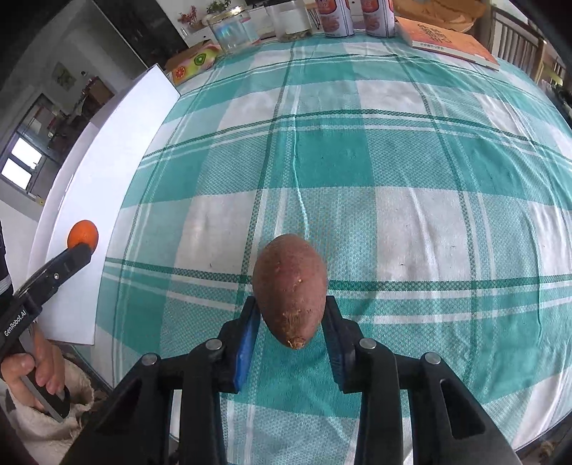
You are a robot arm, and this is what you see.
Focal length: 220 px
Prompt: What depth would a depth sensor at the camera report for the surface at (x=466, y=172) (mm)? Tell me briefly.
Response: It's about 142 mm away.

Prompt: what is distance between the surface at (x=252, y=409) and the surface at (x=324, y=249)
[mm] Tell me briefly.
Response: Just about 132 mm.

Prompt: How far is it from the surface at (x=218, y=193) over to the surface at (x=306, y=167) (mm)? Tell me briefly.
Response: roughly 88 mm

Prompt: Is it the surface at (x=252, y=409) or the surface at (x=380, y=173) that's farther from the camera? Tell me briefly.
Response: That's the surface at (x=380, y=173).

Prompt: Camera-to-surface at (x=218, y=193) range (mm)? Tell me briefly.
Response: Roughly 202 mm.

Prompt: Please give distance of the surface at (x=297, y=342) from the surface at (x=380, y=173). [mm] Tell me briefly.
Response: Somewhere around 145 mm.

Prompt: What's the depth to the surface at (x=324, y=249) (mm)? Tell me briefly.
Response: The surface at (x=324, y=249) sits about 156 mm away.

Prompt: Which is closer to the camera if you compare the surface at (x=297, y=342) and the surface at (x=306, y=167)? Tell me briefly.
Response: The surface at (x=297, y=342) is in front.

